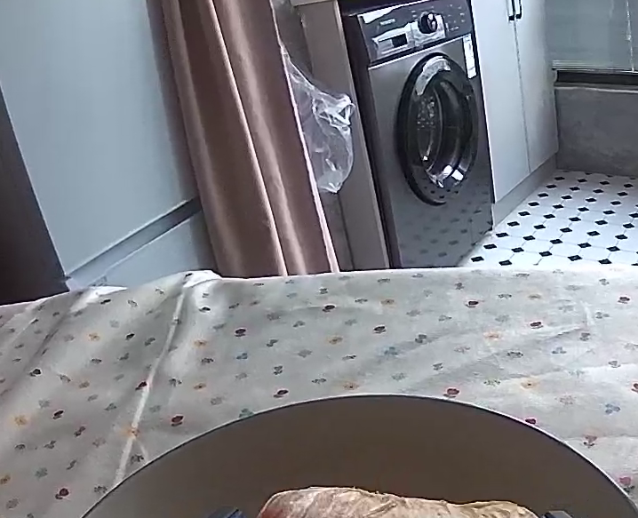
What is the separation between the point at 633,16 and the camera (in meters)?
2.33

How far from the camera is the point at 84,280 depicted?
3.545 feet

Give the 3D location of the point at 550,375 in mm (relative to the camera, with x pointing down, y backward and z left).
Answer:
(55, -305, -112)

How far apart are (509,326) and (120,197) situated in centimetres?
91.2

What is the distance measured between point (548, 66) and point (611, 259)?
3.190ft

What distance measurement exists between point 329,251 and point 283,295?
3.348 ft

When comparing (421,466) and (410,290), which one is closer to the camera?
(421,466)

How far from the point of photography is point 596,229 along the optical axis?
2094 millimetres

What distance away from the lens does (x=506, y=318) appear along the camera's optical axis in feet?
1.19

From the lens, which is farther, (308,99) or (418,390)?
(308,99)

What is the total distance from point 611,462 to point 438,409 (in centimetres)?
7.7

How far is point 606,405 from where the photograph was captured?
0.27 meters

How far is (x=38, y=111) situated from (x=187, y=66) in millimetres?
303

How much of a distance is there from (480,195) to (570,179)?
2.194 feet

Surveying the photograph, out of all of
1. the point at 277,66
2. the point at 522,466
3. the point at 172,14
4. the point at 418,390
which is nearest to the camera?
the point at 522,466

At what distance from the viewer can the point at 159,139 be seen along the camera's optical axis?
1187 mm

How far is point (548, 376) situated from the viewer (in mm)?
303

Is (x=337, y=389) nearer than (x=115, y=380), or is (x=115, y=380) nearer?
(x=337, y=389)

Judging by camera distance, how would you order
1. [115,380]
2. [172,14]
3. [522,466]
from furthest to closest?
1. [172,14]
2. [115,380]
3. [522,466]

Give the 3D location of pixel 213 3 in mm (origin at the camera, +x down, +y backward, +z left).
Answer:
(-478, -1161, 202)

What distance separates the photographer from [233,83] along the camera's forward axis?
120.0cm

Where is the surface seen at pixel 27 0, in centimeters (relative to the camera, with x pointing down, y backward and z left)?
(-42.6, -93.5, 46.9)

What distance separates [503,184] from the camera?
2257mm
